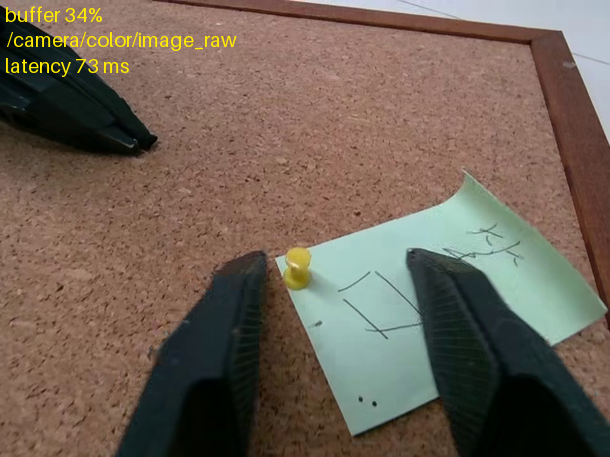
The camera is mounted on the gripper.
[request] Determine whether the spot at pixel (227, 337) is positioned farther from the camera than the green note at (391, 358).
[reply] No
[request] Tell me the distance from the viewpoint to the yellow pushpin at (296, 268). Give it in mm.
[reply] 95 millimetres
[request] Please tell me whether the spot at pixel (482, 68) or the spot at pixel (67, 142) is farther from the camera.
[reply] The spot at pixel (482, 68)
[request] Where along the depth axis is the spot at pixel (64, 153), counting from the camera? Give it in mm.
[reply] 139 millimetres
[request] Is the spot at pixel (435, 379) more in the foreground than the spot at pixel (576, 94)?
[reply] Yes
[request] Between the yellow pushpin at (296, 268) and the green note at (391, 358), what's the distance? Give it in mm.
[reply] 32 millimetres
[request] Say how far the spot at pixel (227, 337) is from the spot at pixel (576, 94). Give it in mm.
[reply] 187 millimetres
